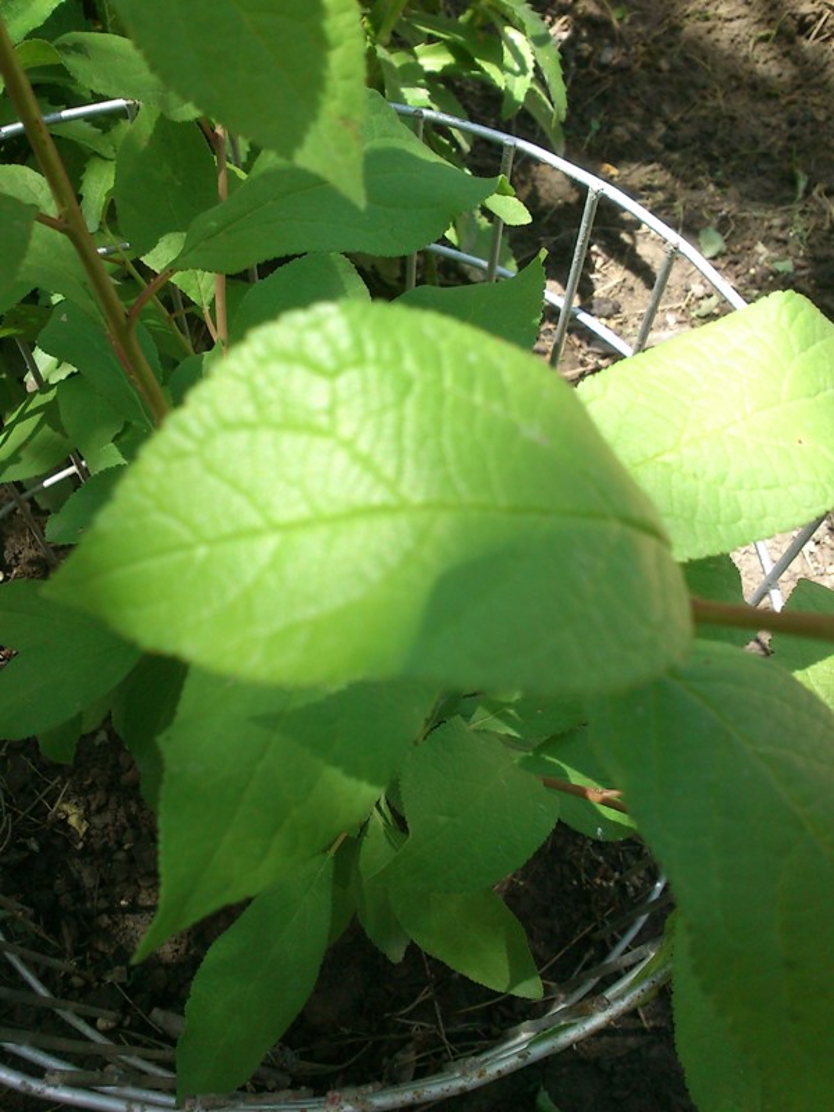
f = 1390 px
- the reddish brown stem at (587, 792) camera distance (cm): 41.1
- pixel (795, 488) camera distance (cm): 33.9
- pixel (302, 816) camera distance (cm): 31.9
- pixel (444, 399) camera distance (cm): 26.3
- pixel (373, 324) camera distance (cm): 26.1
